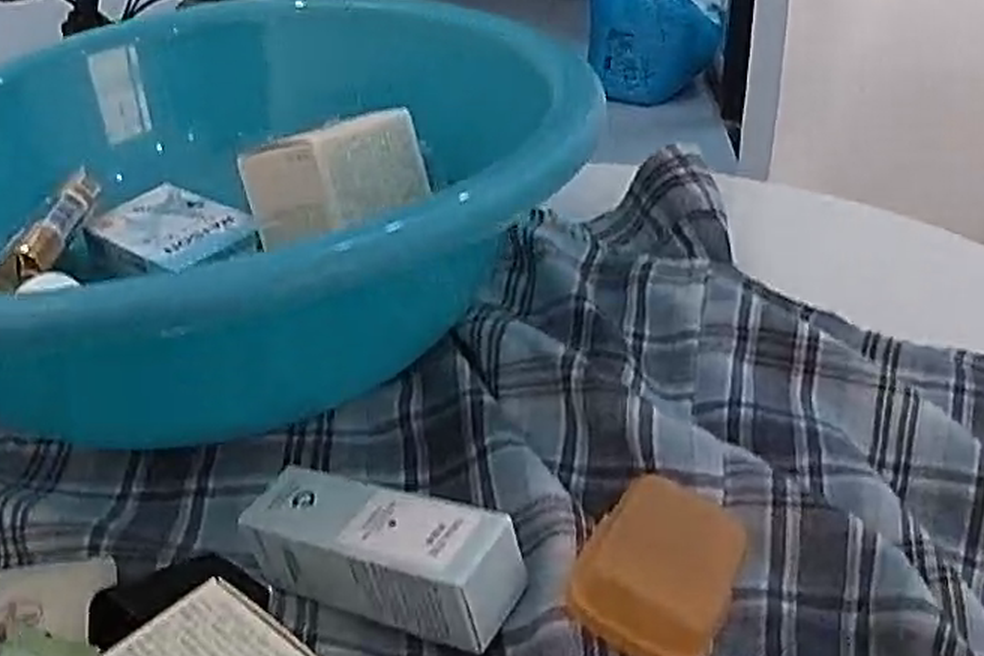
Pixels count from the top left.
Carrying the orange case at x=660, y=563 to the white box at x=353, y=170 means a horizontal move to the left in the frame.
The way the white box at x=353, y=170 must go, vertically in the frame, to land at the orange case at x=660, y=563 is down.
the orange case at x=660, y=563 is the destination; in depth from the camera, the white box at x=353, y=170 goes closer
